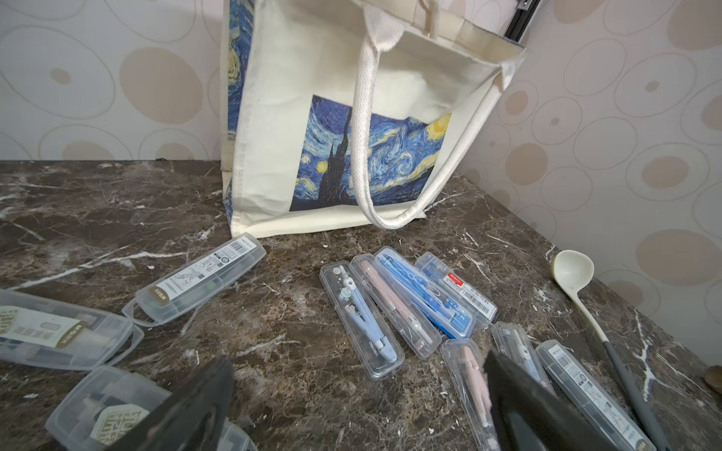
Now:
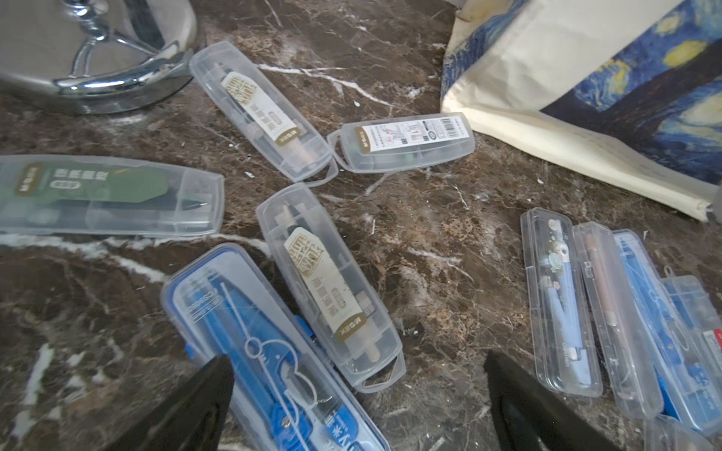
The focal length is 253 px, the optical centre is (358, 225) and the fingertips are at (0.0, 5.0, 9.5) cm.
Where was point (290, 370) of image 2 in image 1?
out of view
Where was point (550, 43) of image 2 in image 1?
[263, 181]
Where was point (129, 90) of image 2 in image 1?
out of view
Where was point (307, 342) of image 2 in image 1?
out of view
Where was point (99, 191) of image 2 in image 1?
out of view
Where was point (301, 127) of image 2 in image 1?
[89, 317]
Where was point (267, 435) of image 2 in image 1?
out of view
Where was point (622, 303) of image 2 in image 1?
[395, 292]
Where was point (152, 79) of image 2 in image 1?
out of view
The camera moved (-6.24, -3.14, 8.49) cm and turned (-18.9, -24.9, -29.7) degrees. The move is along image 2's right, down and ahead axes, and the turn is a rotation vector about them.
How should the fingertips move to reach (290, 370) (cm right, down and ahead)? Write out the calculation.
Same point in image 1: out of view, so can't triangulate
Depth by eye: about 14.5 cm
Right of the camera: about -3.9 cm
Down from the camera: about 7.8 cm
Offset = (right, down, depth) - fingertips = (-3.9, 7.8, 14.5) - (0.0, 5.0, 9.5) = (-3.9, 2.8, 5.0) cm
Would closing now pinch that exact spot? no
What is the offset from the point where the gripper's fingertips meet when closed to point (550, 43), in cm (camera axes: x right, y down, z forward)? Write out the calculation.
Same point in image 1: (263, 181)
Lens distortion: small
With the camera's turn undone = (263, 181) rotated by (18.9, 24.9, 29.7) degrees = (429, 75)
Disparity in x = 429 - 550 = -121 px
Pixels from centre = 429 - 358 = 71 px
Depth = (focal length * move right - pixels from centre * move ahead) / disparity = (253 * (-6.24) - 71 * 8.49) / (-121) = (-1578.72 - 602.79) / (-121) = -2181.51 / (-121) = 18.0 cm
Right of the camera: about 13.8 cm
Down from the camera: about -12.2 cm
Offset = (right, down, depth) - fingertips = (13.8, -12.2, 18.0) - (0.0, 5.0, 9.5) = (13.8, -17.2, 8.5) cm
Would closing now pinch that exact spot? no
